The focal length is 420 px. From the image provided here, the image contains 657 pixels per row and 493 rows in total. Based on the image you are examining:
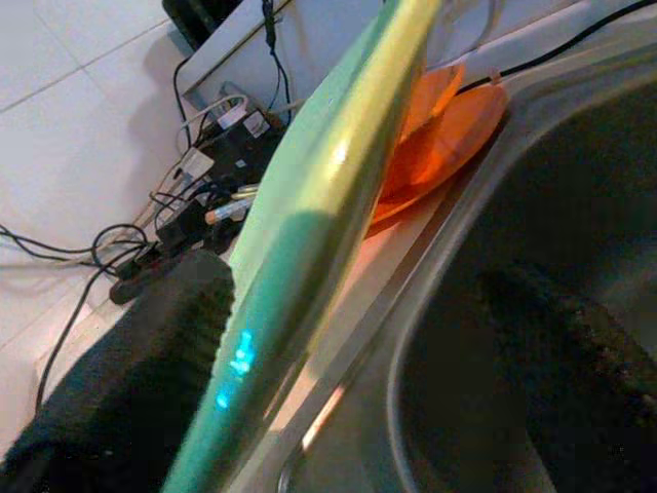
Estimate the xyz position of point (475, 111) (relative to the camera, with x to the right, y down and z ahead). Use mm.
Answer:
(128, -114, 356)

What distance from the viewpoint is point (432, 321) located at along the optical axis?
25.3 centimetres

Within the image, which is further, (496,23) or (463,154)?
(496,23)

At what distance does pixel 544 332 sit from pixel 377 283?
212 millimetres

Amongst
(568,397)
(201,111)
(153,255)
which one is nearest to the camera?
(568,397)

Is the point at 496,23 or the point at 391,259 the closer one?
the point at 391,259

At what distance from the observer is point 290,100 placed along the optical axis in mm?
666

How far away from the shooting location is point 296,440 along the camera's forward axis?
221 mm

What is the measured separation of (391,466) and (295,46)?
21.67 inches

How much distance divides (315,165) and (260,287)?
0.03 metres

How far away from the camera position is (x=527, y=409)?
0.267ft

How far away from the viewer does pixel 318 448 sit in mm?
210

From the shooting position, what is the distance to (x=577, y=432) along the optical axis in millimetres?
69

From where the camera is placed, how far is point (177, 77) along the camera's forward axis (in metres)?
0.80

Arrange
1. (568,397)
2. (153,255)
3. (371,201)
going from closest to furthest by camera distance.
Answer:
(568,397) → (371,201) → (153,255)

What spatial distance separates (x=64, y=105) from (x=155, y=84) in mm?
164

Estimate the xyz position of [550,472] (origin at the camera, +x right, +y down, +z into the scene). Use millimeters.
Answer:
(41, 42, 75)

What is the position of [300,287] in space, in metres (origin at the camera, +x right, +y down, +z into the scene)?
(-0.006, 0.009, 0.084)

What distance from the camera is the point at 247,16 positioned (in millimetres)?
574

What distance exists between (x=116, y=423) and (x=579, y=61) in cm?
43.5

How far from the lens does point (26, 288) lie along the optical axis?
66.5 cm

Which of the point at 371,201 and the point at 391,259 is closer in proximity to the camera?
the point at 371,201

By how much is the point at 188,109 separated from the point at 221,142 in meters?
0.20
